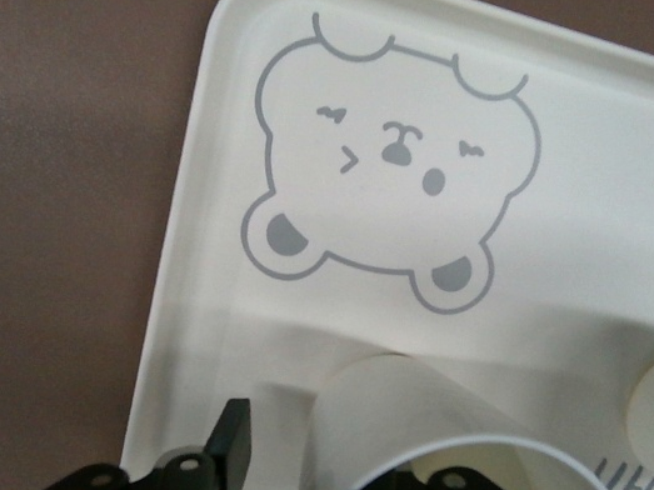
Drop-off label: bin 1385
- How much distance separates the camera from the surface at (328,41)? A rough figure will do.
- Seen from the camera, the surface at (328,41) lies at a depth of 164 mm.
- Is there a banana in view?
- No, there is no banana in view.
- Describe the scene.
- A white tray-like surface with a grey cartoon bear face printed on it, seen upside down, sits against a brown background. A pale, hollow cylindrical object is at the bottom, near black parts that look like a gripper. Part of another pale rounded object shows at the right edge.
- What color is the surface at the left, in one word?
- Brown
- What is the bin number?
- The bin number is 1385.
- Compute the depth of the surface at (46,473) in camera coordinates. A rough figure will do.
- The z-distance from the camera to the surface at (46,473) is 173 mm.
